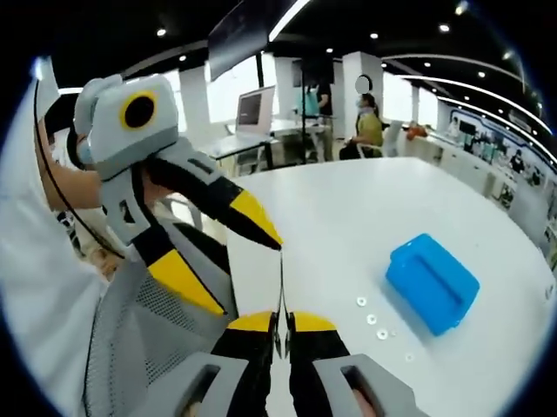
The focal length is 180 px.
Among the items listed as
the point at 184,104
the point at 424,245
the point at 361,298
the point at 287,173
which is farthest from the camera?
the point at 184,104

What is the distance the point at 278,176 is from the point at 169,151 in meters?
0.56

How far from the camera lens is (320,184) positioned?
58.6 cm

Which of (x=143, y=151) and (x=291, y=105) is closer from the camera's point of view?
(x=143, y=151)

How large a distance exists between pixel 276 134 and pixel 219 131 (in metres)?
2.63

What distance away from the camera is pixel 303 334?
7.7 centimetres

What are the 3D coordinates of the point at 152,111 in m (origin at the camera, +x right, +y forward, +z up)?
(-0.085, 0.083, 0.073)

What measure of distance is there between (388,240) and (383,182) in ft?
1.06

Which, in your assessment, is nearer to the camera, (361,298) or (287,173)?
(361,298)

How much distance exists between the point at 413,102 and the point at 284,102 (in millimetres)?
4152

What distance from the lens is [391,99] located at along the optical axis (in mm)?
3687

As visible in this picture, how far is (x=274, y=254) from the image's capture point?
0.35 meters

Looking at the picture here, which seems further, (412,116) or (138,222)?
(412,116)

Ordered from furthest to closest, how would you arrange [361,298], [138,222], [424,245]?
[424,245] > [361,298] > [138,222]

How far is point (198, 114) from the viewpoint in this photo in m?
3.40

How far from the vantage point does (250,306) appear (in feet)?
0.85

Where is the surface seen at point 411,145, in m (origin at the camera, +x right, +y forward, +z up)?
(2.099, 2.223, 1.234)

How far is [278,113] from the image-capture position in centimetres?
393.6

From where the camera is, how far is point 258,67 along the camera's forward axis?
63.9cm

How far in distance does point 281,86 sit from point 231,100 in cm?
123.7

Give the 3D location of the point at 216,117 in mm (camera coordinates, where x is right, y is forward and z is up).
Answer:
(-1497, 3580, 2421)

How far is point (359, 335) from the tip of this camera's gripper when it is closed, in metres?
0.16

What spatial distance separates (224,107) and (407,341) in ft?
15.09

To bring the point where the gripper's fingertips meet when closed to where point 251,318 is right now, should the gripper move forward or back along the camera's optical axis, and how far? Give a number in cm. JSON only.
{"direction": "back", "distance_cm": 3.8}

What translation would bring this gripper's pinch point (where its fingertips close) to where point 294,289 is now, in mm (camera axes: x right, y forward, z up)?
(18, 154, -47)

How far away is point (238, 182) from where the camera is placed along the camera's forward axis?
0.65 meters

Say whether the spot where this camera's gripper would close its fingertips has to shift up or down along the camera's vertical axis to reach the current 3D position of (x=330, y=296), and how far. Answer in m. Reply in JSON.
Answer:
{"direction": "down", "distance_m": 0.055}
